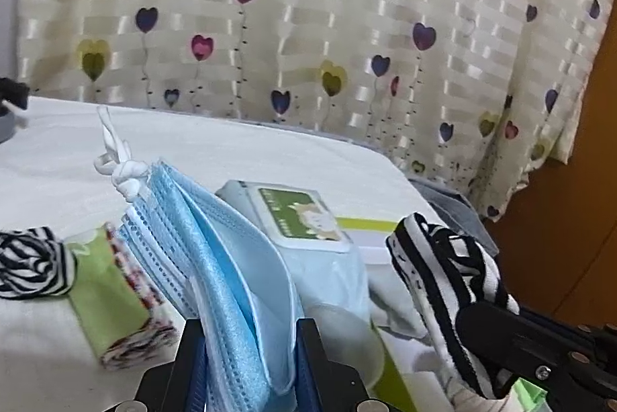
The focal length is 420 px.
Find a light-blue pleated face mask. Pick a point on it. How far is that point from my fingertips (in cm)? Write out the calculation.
Where the fingertips would meet: pixel (246, 332), depth ≈ 13.1 cm
Light-blue pleated face mask: pixel (212, 263), depth ≈ 11.3 cm
Ahead = object depth − fingertip depth = 11.3 − 13.1 = -1.8 cm
Right of the fingertips ≈ -0.9 cm
Down from the fingertips ≈ -2.4 cm
Total distance = √(ahead² + right² + down²) = √((-1.8)² + (-0.9)² + (-2.4)²) = 3.1 cm
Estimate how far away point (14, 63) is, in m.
0.561
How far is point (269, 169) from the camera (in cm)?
52.0
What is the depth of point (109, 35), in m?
0.620
